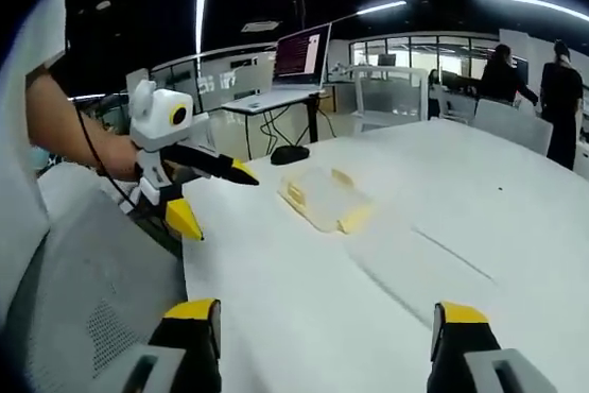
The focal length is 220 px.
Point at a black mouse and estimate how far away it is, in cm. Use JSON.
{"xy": [287, 154], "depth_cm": 54.4}
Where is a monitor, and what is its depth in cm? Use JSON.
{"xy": [301, 51], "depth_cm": 68.4}
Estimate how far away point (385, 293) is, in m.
0.219
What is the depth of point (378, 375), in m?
0.142
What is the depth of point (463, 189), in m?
0.381
